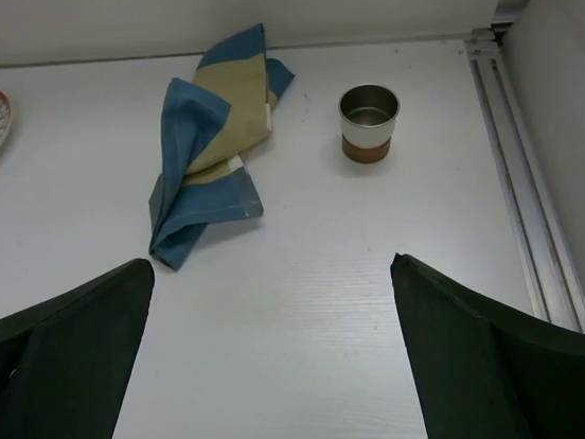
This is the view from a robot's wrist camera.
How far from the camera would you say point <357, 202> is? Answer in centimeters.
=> 55.7
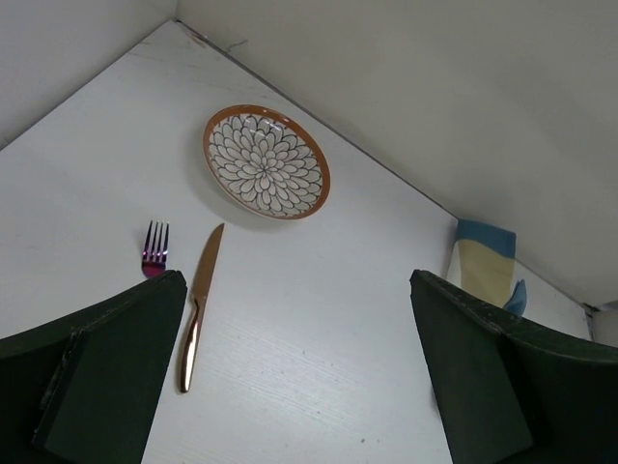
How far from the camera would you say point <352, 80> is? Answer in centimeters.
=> 65.9
